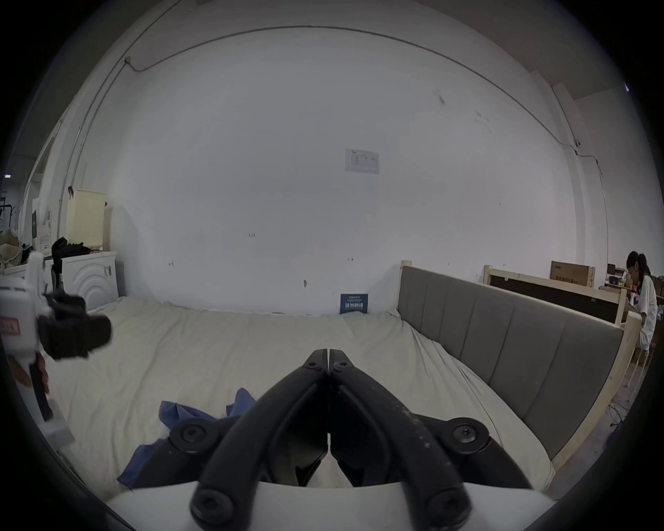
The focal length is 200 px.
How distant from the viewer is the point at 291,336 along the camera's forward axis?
0.815m

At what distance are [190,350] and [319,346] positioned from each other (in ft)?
1.670

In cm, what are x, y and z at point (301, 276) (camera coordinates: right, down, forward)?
(-18.8, 6.0, 117.2)

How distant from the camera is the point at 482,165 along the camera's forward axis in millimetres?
1221

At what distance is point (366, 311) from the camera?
1232 millimetres

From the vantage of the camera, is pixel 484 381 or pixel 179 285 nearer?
pixel 484 381

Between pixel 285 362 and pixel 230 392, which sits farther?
pixel 285 362

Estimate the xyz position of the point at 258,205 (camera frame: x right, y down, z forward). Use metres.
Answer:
(-0.449, -0.366, 1.103)

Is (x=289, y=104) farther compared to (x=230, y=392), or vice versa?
(x=289, y=104)

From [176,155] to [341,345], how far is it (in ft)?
5.368

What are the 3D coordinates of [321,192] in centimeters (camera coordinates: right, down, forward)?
(-6.5, -44.9, 113.4)

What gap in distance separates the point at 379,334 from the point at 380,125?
4.357 feet

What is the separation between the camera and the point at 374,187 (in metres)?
1.163

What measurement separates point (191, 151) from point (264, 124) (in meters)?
0.564

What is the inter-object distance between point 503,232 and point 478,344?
147.4 centimetres

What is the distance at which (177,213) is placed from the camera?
3.412ft

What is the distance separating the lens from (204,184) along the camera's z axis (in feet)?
3.417

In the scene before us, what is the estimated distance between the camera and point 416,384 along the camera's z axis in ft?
1.553

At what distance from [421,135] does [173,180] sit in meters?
1.830

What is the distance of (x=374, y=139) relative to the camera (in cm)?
112.6

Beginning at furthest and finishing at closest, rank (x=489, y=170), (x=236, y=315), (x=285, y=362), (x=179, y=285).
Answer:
(x=489, y=170)
(x=179, y=285)
(x=236, y=315)
(x=285, y=362)

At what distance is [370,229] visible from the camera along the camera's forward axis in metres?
1.187

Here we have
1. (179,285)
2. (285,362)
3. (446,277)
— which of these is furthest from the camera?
(179,285)
